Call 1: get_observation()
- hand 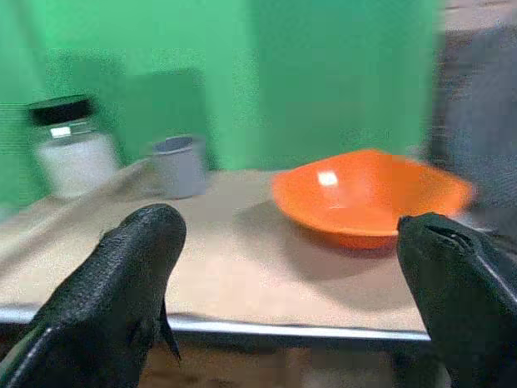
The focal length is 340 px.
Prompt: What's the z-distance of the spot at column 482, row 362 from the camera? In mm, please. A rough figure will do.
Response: 65

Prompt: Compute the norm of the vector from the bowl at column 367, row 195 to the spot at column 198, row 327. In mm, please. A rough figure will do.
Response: 269

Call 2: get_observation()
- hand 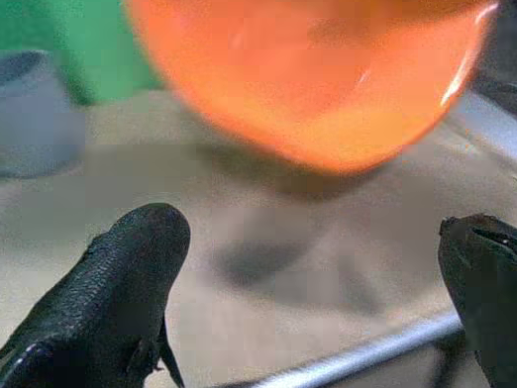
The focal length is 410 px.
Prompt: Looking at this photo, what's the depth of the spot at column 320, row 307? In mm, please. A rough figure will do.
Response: 223

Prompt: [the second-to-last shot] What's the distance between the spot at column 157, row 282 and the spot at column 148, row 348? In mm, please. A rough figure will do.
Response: 14

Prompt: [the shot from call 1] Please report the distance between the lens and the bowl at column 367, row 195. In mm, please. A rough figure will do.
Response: 443

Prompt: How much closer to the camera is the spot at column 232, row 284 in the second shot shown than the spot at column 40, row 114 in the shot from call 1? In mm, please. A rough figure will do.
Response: 263

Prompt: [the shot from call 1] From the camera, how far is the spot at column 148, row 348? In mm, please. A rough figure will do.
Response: 75

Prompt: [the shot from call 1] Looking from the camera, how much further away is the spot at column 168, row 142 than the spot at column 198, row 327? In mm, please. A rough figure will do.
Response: 251

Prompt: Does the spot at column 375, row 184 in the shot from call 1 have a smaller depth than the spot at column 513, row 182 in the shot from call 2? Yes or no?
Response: No

